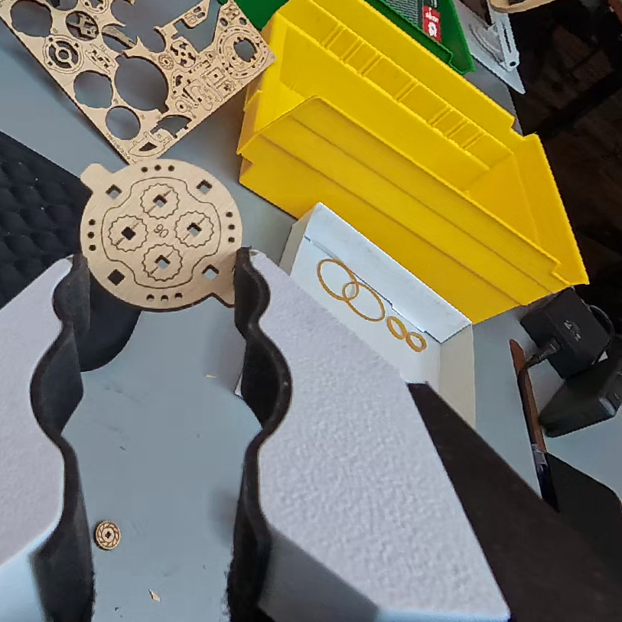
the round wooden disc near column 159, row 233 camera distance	151 millimeters
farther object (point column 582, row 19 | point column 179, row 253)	point column 582, row 19
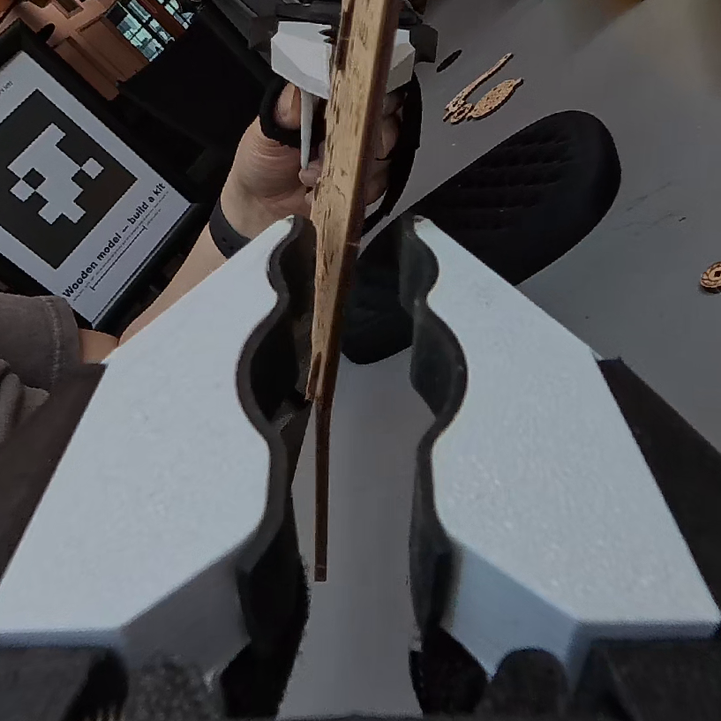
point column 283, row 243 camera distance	119 millimeters
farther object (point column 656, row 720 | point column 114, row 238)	point column 114, row 238
